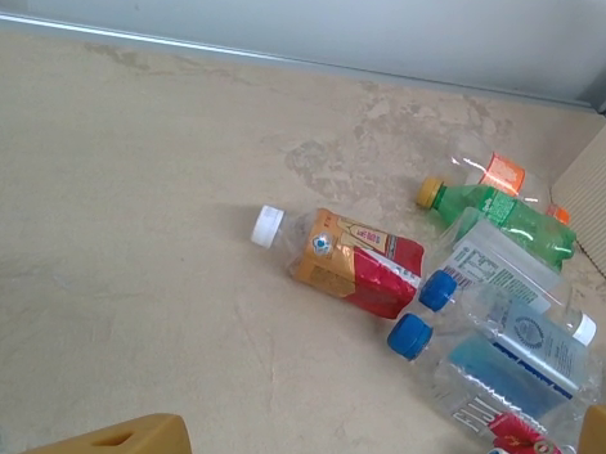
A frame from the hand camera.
Input: Looking at this photo, which side of the green bottle seen at column 544, row 237 holds the yellow cap seen at column 430, row 187, left or right?
Output: Left.
Input: If this photo were printed on thin paper and viewed through the back against a light, would the green bottle seen at column 544, row 237 appear to the right or left of the yellow cap seen at column 430, row 187?
Output: Left.
